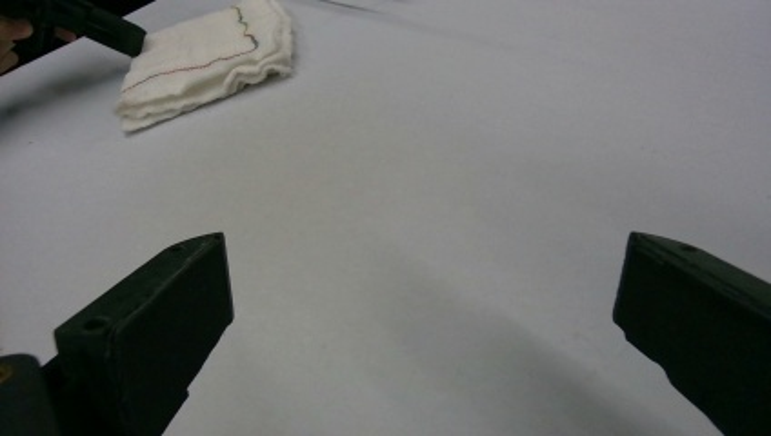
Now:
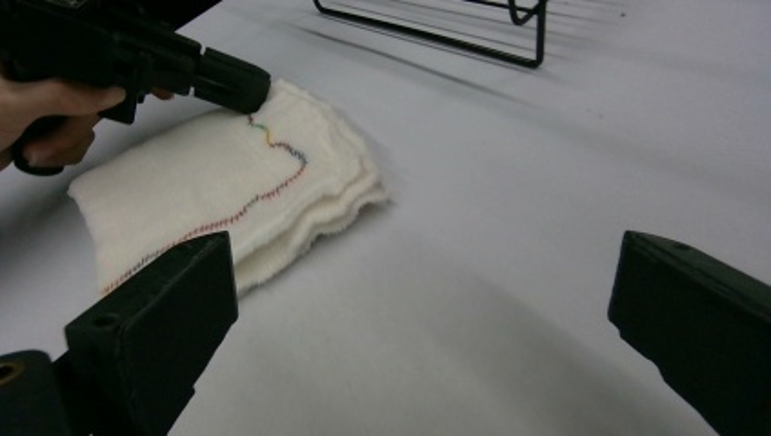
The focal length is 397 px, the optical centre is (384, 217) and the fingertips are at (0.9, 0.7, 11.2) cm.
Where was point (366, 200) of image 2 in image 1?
[271, 67]
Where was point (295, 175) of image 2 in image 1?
[247, 52]
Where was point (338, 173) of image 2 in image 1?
[260, 51]
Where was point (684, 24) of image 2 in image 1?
out of view
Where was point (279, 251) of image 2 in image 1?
[216, 85]
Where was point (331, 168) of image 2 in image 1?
[264, 47]
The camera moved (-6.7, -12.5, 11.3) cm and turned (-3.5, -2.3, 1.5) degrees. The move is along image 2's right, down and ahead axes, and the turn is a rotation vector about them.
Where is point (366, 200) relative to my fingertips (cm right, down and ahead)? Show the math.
Same point in image 1: (271, 67)
Lens distortion: small
With the camera's turn undone = (271, 67) rotated by (3.5, 2.3, -1.5) degrees = (281, 43)
Disparity in y = 43 - 200 = -157 px
Pixels from centre = 43 - 217 = -174 px
Depth = (focal length · move down - pixels from centre · move ahead) / disparity = (397 · (-12.5) - (-174) · 11.3) / (-157) = (-4962.5 - (-1966.2)) / (-157) = -2996.3 / (-157) = 19.1 cm
Right of the camera = (x - centre x) · depth / focal length = (366 - 384) · 19.1 / 397 = -0.9 cm
Down from the camera = (y - centre y) · depth / focal length = (200 - 217) · 19.1 / 397 = -0.8 cm
Offset = (right, down, depth) - fingertips = (-0.9, -0.8, 19.1) - (0.9, 0.7, 11.2) = (-1.8, -1.5, 7.9) cm
Between the fingers? no
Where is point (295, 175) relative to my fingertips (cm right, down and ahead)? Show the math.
Same point in image 1: (247, 52)
Lens distortion: small
With the camera's turn undone = (247, 52) rotated by (3.5, 2.3, -1.5) degrees = (256, 29)
Disparity in y = 29 - 175 = -146 px
Pixels from centre = 29 - 217 = -188 px
Depth = (focal length · move down - pixels from centre · move ahead) / disparity = (397 · (-12.5) - (-188) · 11.3) / (-146) = (-4962.5 - (-2124.4)) / (-146) = -2838.1 / (-146) = 19.4 cm
Right of the camera = (x - centre x) · depth / focal length = (295 - 384) · 19.4 / 397 = -4.3 cm
Down from the camera = (y - centre y) · depth / focal length = (175 - 217) · 19.4 / 397 = -2.1 cm
Offset = (right, down, depth) - fingertips = (-4.3, -2.1, 19.4) - (0.9, 0.7, 11.2) = (-5.2, -2.8, 8.2) cm
Between the fingers? no
